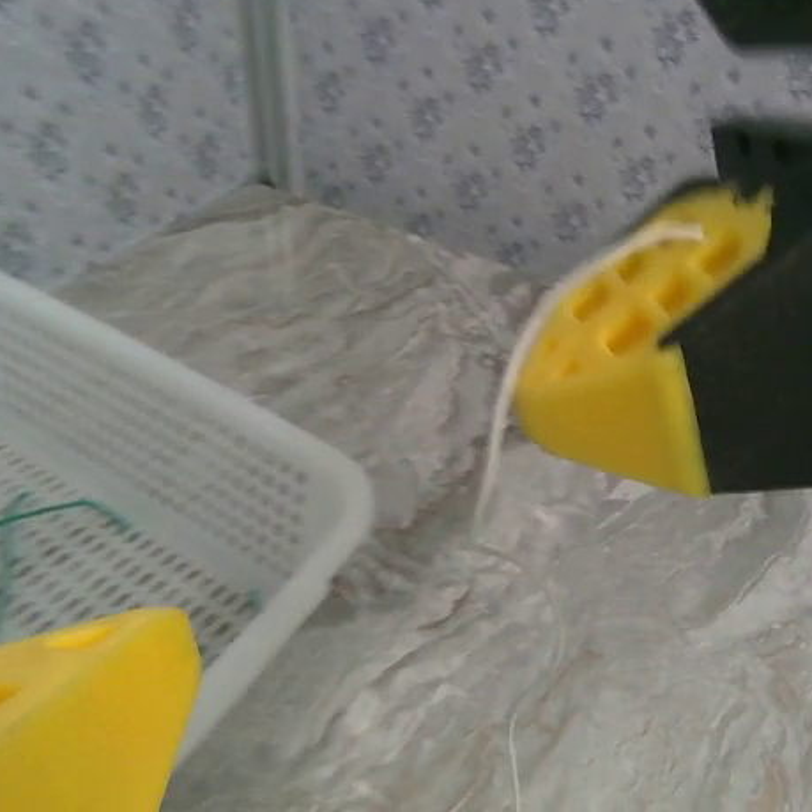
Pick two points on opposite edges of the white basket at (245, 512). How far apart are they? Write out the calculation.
Actual size ≈ 15.6 cm
Edge pixels: (11, 607), (175, 363)
Size in the image = √((175 - 11)² + (607 - 363)²) = 294 px
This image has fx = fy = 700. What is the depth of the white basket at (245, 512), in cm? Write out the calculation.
Depth = focal length × actual size / size in the image = 700 × 15.6 / 294 = 37.1 cm
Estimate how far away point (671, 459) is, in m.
0.135
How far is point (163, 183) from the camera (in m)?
0.686
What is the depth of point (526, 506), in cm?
47.1
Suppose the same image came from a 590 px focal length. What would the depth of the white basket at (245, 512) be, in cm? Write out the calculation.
Depth = focal length × actual size / size in the image = 590 × 15.6 / 294 = 31.3 cm
